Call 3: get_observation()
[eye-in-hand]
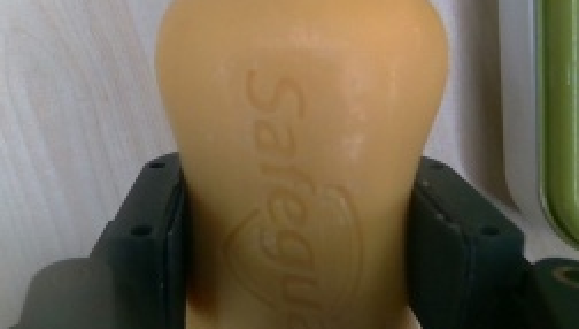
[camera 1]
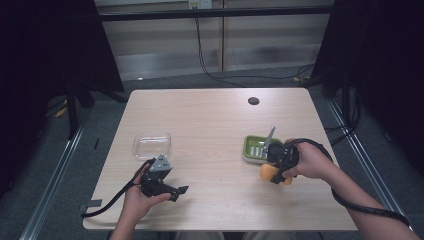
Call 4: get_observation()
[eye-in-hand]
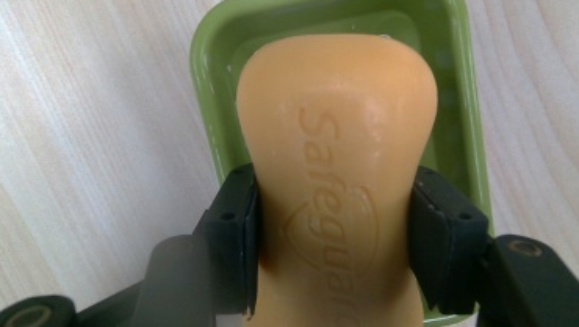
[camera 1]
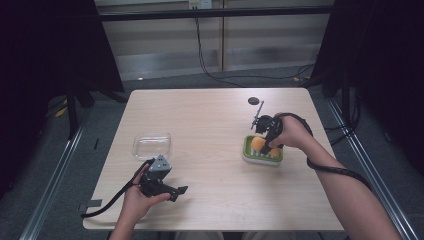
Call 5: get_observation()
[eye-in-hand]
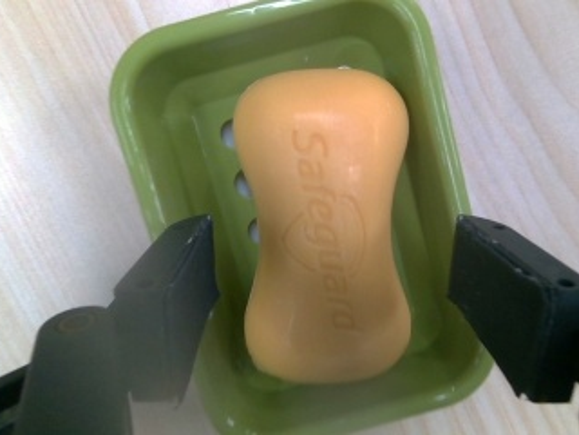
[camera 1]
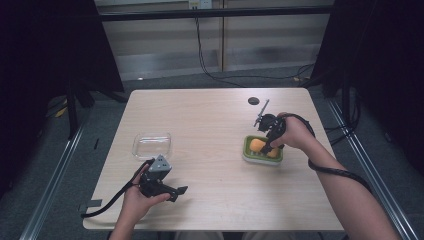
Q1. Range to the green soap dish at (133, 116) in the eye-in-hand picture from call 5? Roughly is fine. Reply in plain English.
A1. The distance from the camera to the green soap dish at (133, 116) in the eye-in-hand picture from call 5 is 11 cm.

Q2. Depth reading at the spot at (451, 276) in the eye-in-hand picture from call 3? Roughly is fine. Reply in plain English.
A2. The spot at (451, 276) in the eye-in-hand picture from call 3 sits 8 cm from the camera.

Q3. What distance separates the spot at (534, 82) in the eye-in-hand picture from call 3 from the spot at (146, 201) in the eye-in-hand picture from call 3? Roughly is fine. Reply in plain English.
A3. The spot at (534, 82) in the eye-in-hand picture from call 3 and the spot at (146, 201) in the eye-in-hand picture from call 3 are 10 cm apart.

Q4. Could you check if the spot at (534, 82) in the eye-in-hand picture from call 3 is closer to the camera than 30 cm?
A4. yes

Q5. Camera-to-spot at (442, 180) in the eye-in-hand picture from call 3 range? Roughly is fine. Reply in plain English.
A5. Measured from the camera, the spot at (442, 180) in the eye-in-hand picture from call 3 is 9 cm away.

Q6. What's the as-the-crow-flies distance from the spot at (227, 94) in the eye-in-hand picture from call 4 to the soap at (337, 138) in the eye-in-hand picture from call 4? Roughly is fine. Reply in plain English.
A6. Measured point to point, the spot at (227, 94) in the eye-in-hand picture from call 4 and the soap at (337, 138) in the eye-in-hand picture from call 4 are 6 cm apart.

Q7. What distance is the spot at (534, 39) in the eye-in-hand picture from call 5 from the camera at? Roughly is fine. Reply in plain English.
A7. As far as I can tell, the spot at (534, 39) in the eye-in-hand picture from call 5 is 15 cm from the camera.

